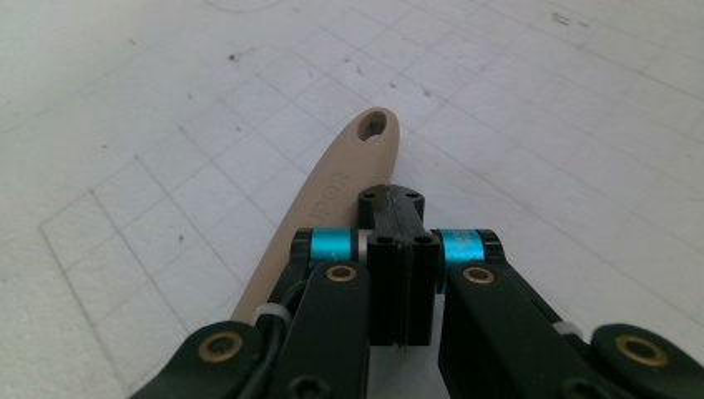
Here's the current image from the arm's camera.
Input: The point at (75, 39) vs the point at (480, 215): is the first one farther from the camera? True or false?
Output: true
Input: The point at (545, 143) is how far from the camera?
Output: 12.5 cm
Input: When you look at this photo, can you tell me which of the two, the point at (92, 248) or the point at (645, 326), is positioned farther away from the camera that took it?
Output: the point at (92, 248)
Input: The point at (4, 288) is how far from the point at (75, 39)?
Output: 13.2 cm
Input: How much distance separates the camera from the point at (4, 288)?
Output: 11.6 cm
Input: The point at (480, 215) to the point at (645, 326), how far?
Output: 5.0 cm
